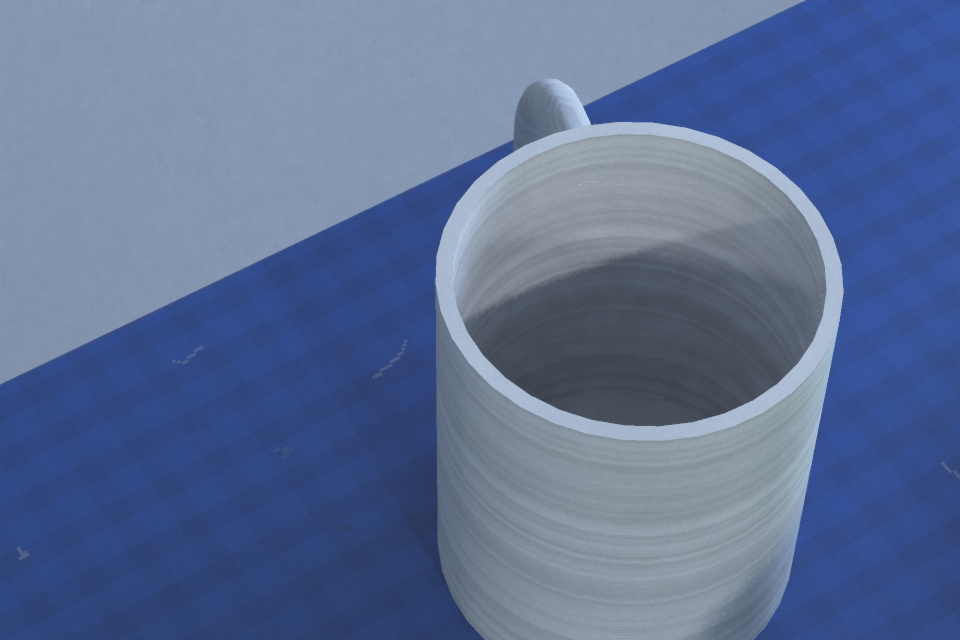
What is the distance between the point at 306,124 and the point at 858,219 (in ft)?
3.541

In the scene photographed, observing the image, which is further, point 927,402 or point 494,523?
point 927,402

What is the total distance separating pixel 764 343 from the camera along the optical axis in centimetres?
50.3

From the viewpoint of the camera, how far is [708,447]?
439 mm

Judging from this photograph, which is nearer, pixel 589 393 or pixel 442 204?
pixel 589 393

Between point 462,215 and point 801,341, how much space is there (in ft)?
0.231

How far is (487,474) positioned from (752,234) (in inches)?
2.76

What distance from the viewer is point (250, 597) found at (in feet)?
1.689

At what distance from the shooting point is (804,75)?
603 millimetres

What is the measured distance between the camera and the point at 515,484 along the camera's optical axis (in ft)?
1.502

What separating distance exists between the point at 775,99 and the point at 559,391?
104 mm

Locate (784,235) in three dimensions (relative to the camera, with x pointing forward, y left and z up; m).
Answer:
(0.475, -0.056, 0.016)

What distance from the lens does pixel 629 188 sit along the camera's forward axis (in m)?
0.489

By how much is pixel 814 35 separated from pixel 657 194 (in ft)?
0.450

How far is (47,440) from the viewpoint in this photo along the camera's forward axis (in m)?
0.538

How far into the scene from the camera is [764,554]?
482 mm

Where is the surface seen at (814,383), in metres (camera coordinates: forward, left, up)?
(0.449, -0.059, -0.011)

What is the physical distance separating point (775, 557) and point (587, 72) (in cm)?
119.1

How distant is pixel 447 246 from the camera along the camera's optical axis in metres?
0.460

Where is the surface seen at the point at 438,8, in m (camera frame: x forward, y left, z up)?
(1.697, 0.027, 0.206)

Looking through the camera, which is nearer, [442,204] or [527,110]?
[527,110]

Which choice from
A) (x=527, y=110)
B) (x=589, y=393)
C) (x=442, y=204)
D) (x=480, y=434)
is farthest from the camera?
(x=442, y=204)

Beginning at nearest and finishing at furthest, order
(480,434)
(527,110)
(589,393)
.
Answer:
(480,434)
(527,110)
(589,393)
